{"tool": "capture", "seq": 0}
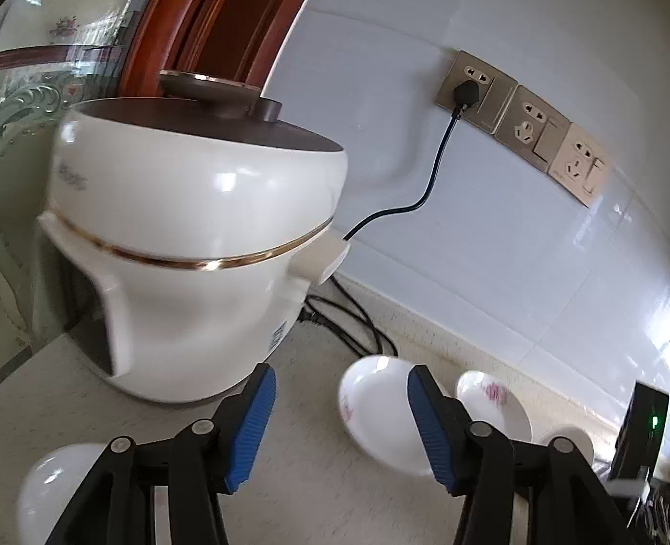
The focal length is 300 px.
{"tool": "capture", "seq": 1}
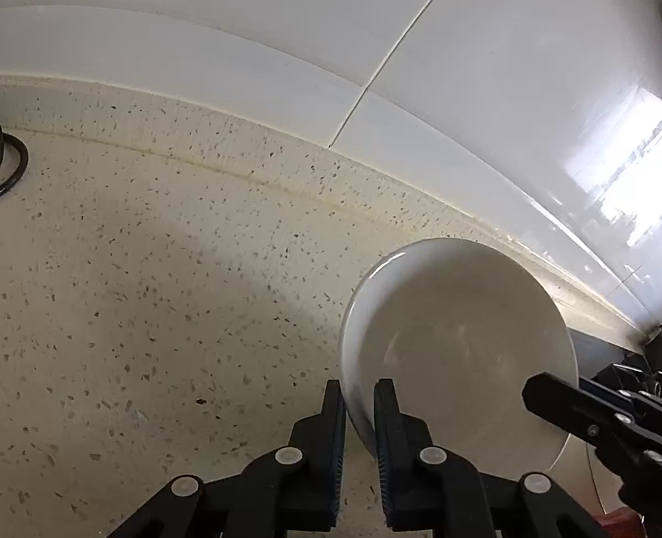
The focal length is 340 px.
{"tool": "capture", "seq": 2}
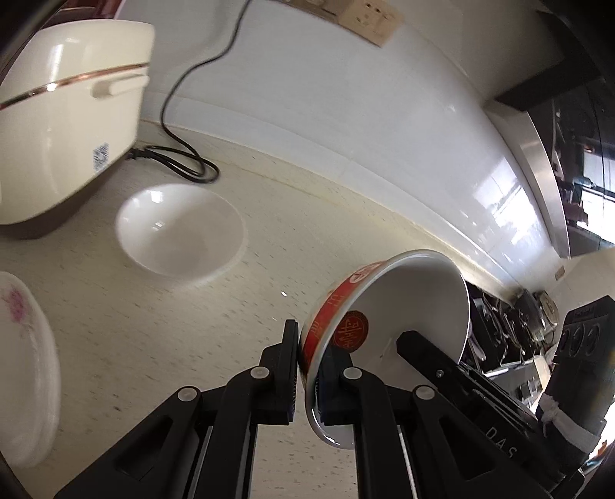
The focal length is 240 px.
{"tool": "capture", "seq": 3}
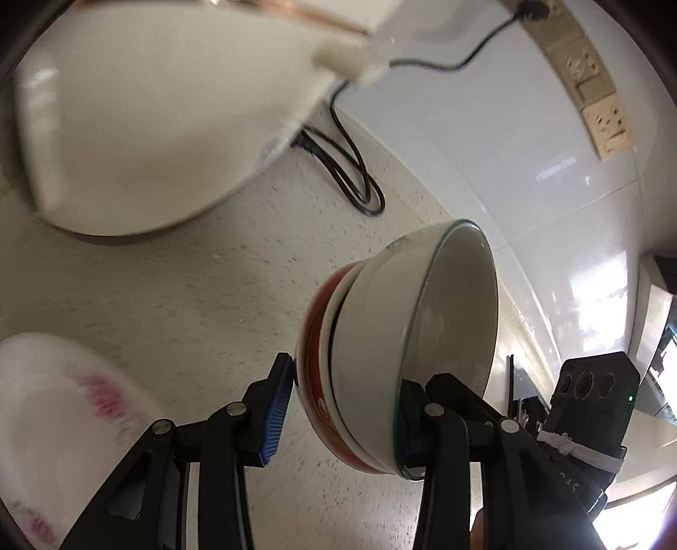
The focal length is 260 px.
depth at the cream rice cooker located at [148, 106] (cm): 5
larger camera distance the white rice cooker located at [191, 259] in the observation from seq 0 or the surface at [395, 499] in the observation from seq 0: surface at [395, 499] in the observation from seq 0
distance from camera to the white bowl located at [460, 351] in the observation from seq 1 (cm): 16
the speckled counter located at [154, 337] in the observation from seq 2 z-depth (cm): 16
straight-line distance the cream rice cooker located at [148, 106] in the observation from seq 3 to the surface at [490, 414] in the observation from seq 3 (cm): 15
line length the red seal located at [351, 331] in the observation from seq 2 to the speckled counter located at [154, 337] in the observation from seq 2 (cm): 15
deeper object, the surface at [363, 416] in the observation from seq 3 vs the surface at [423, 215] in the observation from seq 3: surface at [423, 215] in the observation from seq 3
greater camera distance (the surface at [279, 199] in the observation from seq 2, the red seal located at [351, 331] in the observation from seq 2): surface at [279, 199] in the observation from seq 2
